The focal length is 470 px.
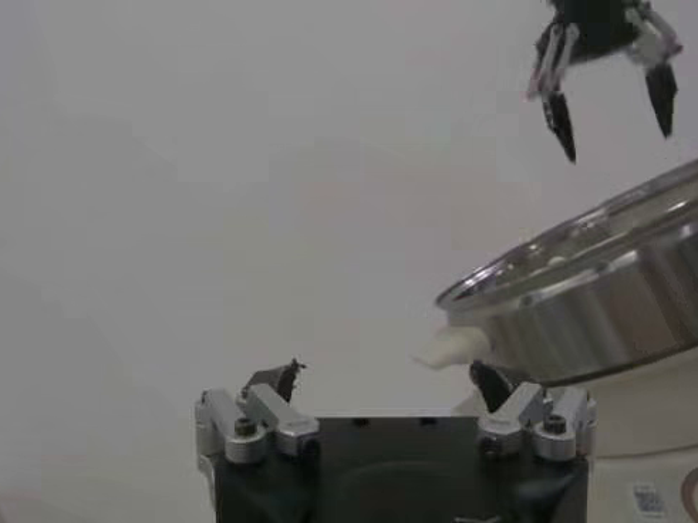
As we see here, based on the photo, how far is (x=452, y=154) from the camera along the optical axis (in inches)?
27.68

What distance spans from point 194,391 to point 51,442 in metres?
0.183

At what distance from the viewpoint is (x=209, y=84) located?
2.160 feet

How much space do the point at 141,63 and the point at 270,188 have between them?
0.241m

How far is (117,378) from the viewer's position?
0.611 metres

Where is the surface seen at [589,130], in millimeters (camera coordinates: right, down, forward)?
(383, -209, 738)

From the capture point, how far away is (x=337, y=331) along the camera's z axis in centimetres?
65.6

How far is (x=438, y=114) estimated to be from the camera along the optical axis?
706mm

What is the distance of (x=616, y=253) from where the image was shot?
26.0 centimetres

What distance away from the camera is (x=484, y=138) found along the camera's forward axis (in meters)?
0.712

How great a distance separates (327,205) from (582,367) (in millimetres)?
452

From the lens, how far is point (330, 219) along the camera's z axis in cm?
66.9

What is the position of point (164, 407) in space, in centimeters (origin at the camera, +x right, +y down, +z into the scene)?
(-24.2, 19.1, 61.5)

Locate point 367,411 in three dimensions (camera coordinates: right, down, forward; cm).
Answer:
(2.6, 20.9, 65.1)

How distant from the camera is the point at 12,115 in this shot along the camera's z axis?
2.014ft

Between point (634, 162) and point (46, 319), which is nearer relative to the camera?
point (46, 319)

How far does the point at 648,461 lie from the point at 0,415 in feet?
2.286

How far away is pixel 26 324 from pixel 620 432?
66.1 centimetres

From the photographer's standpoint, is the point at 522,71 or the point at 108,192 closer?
the point at 108,192

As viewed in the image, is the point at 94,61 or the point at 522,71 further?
the point at 522,71

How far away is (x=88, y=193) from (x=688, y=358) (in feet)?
2.173
